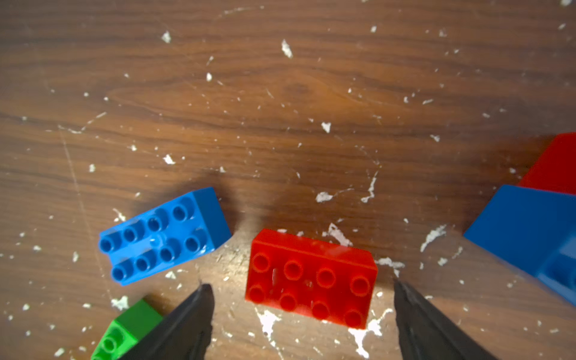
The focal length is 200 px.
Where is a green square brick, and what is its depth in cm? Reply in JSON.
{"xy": [130, 326], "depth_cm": 12.1}
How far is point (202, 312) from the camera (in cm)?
8.4
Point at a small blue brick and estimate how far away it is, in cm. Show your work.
Pixel: (181, 230)
Edges: (110, 259), (222, 213)
Size in pixels = sqrt((222 - 110)^2 + (259 - 213)^2) = 121 px
True size ≈ 6.7 cm
Depth = focal length * true size / size in pixels = 200 * 6.7 / 121 = 11.1 cm
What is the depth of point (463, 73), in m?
0.100
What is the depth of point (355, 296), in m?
0.094
